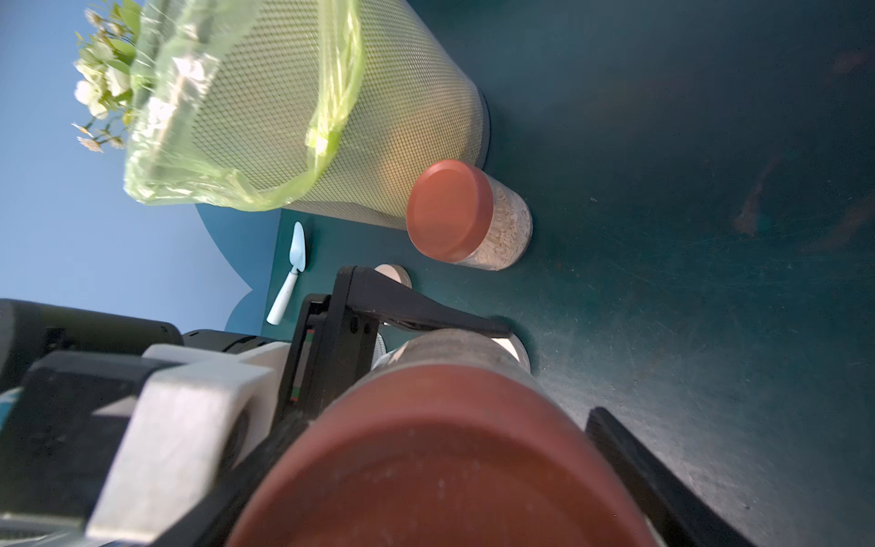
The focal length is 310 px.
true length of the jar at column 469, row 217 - 12 cm
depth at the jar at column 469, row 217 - 24 cm
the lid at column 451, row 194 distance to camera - 25 cm
